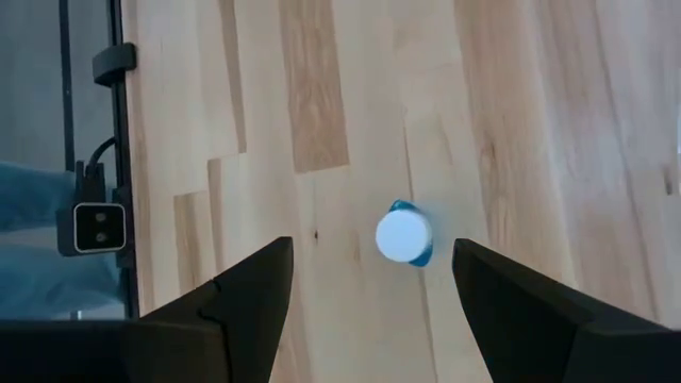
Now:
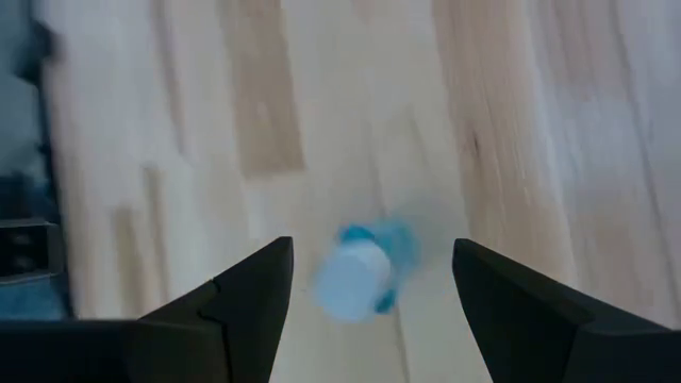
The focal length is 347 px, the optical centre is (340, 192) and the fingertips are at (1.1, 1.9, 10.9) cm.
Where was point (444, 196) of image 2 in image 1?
[465, 191]
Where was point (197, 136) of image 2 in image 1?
[256, 134]
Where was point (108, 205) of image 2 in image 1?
[173, 194]
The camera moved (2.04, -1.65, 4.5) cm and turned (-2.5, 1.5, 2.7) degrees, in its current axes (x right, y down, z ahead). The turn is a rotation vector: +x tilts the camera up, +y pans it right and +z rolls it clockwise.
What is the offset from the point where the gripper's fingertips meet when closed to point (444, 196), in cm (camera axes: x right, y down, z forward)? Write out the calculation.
In image 1: (465, 191)
Lens distortion: small
Without the rotation = (465, 191) rotated by (2.5, -1.5, -2.7) degrees = (454, 170)
Shift in y = 170 - 196 = -26 px
Pixels from centre = 170 - 192 = -22 px
Depth = (focal length * move down - pixels from centre * move ahead) / shift = (347 * (-1.65) - (-22) * 4.5) / (-26) = (-572.55 - (-99)) / (-26) = -473.55 / (-26) = 18.2 cm
Right of the camera = (x - centre x) * depth / focal length = (444 - 340) * 18.2 / 347 = 5.5 cm
Down from the camera = (y - centre y) * depth / focal length = (196 - 192) * 18.2 / 347 = 0.2 cm
From the fingertips = (right, down, depth) - fingertips = (5.5, 0.2, 18.2) - (1.1, 1.9, 10.9) = (4.4, -1.7, 7.3) cm
Is that point where the fingertips would close? no
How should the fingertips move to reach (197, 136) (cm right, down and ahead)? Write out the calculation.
In image 1: (256, 134)
Lens distortion: small
Without the rotation = (256, 134) rotated by (2.5, -1.5, -2.7) degrees = (243, 122)
Shift in x = 243 - 197 = 46 px
Pixels from centre = 243 - 340 = -97 px
Depth = (focal length * move right - pixels from centre * move ahead) / shift = (347 * 2.04 - (-97) * 4.5) / 46 = (707.88 - (-436.5)) / 46 = 1144.38 / 46 = 24.9 cm
Right of the camera = (x - centre x) * depth / focal length = (197 - 340) * 24.9 / 347 = -10.3 cm
Down from the camera = (y - centre y) * depth / focal length = (136 - 192) * 24.9 / 347 = -4.0 cm
From the fingertips = (right, down, depth) - fingertips = (-10.3, -4.0, 24.9) - (1.1, 1.9, 10.9) = (-11.4, -5.9, 14.0) cm
Is that point where the fingertips would close? no
